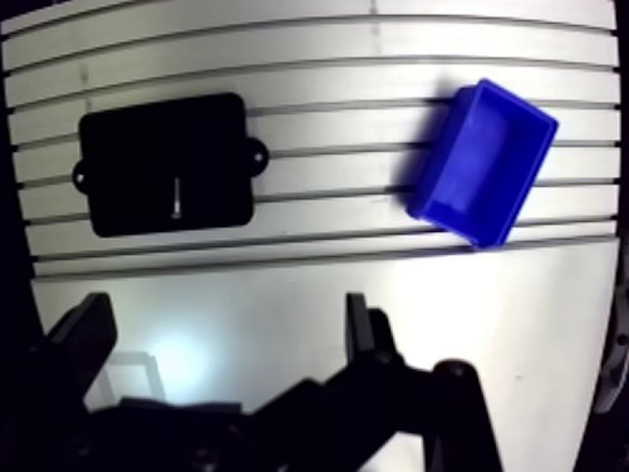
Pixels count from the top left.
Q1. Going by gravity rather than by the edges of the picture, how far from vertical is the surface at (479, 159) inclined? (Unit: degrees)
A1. 88°

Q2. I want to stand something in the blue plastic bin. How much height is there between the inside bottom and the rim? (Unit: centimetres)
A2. 7.1 cm

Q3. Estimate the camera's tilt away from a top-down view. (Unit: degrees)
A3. 13°

